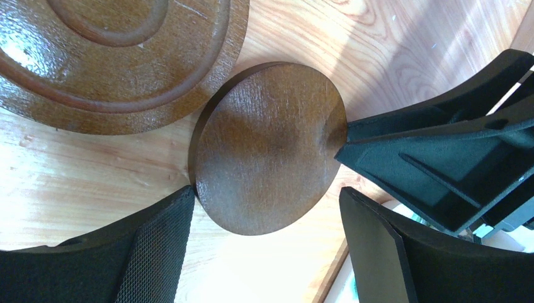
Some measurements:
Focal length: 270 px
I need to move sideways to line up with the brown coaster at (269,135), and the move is 0.1 centimetres left.
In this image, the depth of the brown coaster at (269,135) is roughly 15.5 centimetres.
